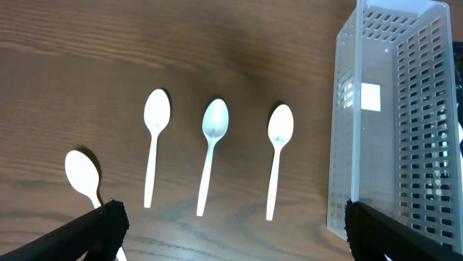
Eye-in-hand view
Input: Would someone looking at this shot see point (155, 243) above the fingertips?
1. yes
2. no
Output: 2
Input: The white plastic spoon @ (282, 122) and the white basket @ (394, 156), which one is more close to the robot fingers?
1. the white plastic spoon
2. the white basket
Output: 1
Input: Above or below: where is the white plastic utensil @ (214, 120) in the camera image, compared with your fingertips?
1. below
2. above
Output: 2
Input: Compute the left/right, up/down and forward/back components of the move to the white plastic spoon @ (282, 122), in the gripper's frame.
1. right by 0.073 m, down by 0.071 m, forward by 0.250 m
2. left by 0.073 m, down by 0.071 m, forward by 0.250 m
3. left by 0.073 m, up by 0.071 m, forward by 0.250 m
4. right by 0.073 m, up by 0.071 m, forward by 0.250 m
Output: 1
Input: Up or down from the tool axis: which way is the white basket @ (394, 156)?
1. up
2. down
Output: 2
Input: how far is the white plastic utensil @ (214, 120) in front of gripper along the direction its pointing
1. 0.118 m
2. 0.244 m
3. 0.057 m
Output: 2
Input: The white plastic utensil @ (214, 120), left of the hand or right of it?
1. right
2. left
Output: 2
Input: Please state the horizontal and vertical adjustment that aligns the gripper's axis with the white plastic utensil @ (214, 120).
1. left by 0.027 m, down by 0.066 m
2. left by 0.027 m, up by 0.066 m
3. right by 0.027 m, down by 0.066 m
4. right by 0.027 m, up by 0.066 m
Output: 1
